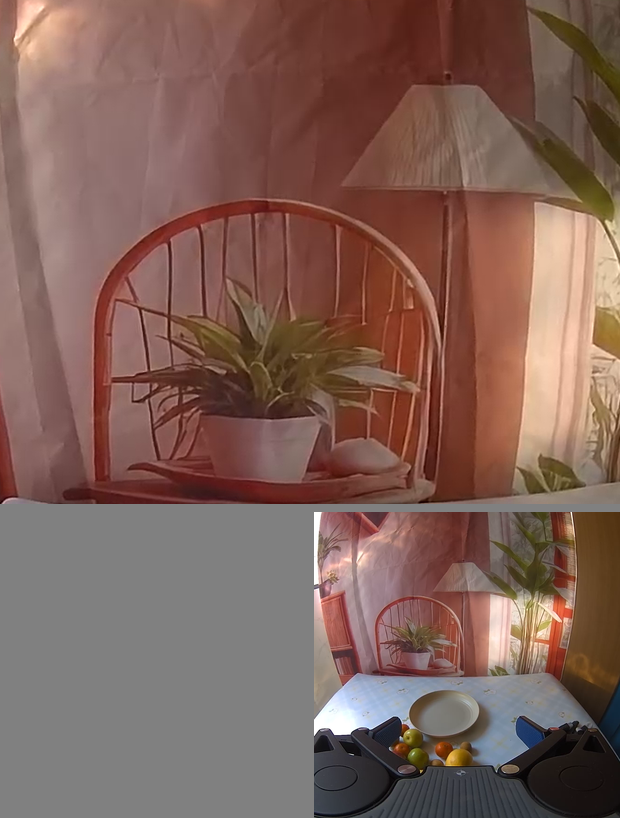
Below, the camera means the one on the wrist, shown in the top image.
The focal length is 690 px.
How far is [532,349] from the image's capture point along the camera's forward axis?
0.751 metres

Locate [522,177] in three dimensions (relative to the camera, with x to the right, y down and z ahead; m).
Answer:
(0.225, -0.086, 0.711)

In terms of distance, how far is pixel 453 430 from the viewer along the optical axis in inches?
29.72

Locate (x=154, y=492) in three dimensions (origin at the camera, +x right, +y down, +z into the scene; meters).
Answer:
(-0.179, 0.276, 0.747)

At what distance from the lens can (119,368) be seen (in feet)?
2.344

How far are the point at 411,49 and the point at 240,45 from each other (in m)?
0.169

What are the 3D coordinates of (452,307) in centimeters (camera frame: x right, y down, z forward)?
(15.3, 5.5, 72.8)

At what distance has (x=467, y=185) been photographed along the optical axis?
706 mm

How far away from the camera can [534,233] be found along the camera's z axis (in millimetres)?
724

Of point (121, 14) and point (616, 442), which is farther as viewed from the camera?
point (616, 442)

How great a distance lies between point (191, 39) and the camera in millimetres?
651

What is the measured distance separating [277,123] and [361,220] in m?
0.130

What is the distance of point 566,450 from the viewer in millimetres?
779

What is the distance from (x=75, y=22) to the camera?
0.635 m

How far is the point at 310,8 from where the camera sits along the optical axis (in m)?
0.657

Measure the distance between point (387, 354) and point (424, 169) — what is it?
0.199 metres

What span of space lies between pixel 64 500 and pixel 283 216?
41.9 cm

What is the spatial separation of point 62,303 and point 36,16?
306 millimetres

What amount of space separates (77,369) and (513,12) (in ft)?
1.985
